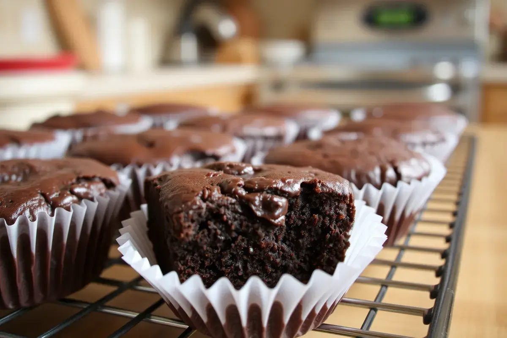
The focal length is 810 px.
1. Which is at a greater distance from the camera, the chocolate brownie at (248, 221) or the chocolate cupcake at (372, 174)?
A. the chocolate cupcake
B. the chocolate brownie
A
2. At what distance from the camera does the pleated cupcake wrapper at (167, 167) appear?
A. 580mm
B. 324mm
B
3. From the camera, how far is the spot at (365, 189)?
A. 67mm
B. 140mm
C. 292mm
D. 32mm
C
